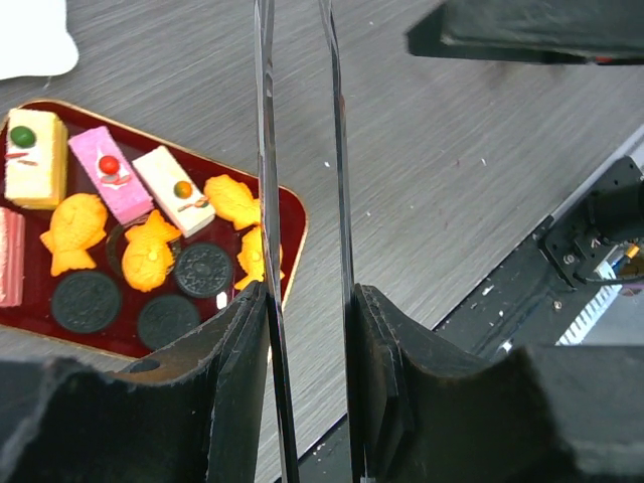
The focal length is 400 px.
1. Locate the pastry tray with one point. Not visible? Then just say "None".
(291, 216)
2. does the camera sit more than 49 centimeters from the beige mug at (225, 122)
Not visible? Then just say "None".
None
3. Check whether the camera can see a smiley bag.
no
